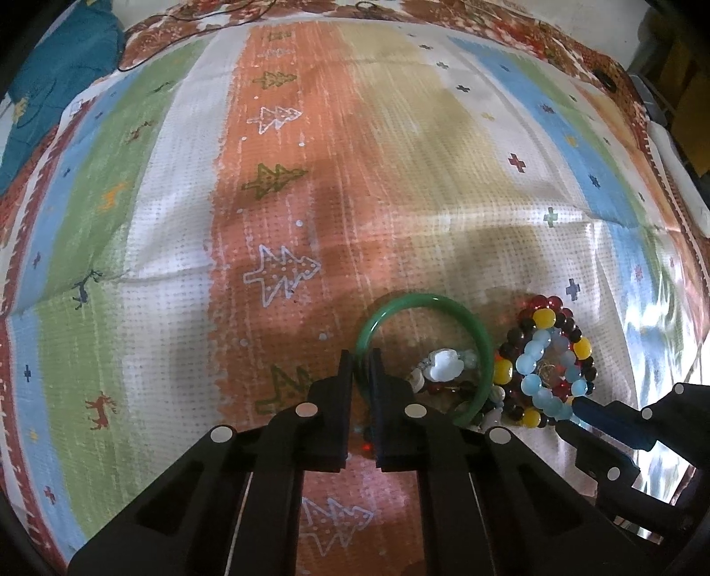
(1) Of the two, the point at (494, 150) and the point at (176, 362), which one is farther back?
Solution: point at (494, 150)
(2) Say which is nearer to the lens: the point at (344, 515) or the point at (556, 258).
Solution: point at (344, 515)
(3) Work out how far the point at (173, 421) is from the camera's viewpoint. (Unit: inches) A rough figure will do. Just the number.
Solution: 4
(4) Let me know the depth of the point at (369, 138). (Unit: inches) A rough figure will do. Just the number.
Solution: 7
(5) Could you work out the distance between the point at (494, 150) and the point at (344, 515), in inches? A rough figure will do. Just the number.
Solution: 11
